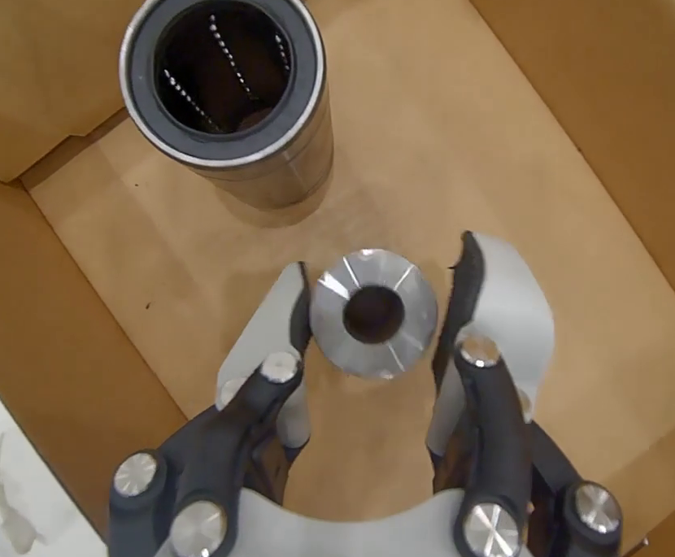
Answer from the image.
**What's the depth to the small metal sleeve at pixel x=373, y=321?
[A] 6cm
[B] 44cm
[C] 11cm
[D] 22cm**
C

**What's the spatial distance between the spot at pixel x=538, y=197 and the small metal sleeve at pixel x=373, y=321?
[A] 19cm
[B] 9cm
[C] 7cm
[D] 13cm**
B

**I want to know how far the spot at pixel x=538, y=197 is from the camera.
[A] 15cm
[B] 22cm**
A

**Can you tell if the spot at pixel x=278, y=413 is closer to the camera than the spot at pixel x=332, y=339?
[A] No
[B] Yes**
B

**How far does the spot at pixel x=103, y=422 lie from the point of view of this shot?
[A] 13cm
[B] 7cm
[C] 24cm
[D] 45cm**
A

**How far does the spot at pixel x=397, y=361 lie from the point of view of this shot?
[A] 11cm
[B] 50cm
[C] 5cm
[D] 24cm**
A

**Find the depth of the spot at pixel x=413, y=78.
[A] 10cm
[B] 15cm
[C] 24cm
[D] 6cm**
B

